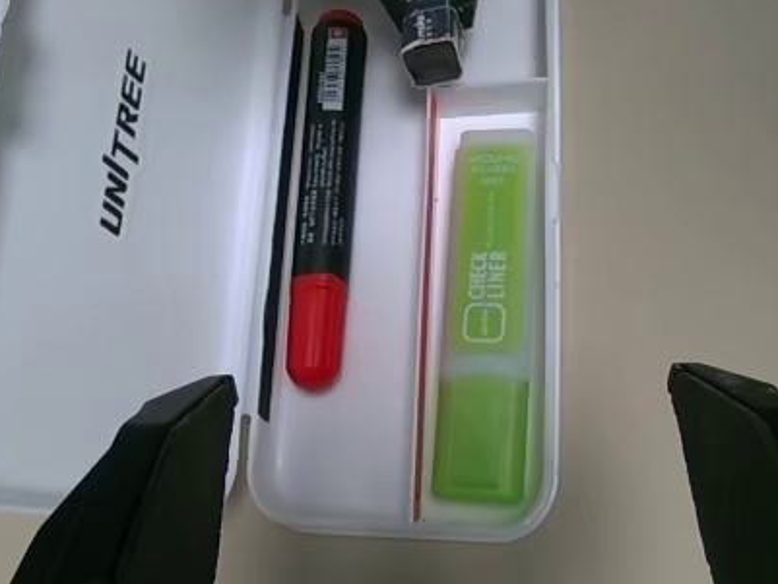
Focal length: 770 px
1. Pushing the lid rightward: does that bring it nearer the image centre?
Yes.
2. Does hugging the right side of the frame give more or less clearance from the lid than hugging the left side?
More.
